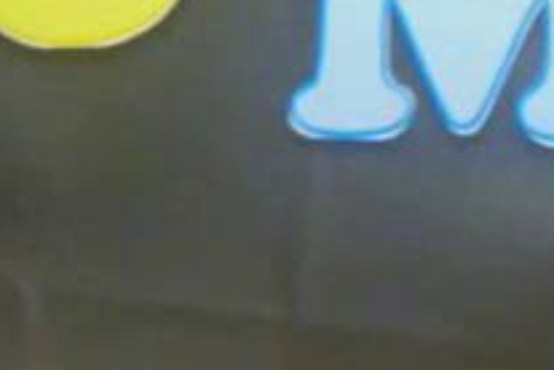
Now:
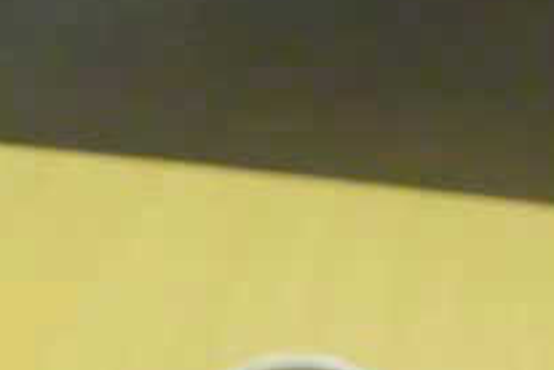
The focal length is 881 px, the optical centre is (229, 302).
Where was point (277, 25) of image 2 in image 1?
out of view
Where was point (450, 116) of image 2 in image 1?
out of view
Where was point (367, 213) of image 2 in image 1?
out of view
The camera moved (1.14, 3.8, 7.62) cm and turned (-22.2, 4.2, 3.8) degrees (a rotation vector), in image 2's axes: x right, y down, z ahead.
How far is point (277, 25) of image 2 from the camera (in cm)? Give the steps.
Match in image 1: out of view, so can't triangulate
Estimated depth ≈ 67.1 cm
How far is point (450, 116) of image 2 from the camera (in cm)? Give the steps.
Match in image 1: out of view, so can't triangulate
Estimated depth ≈ 66.1 cm
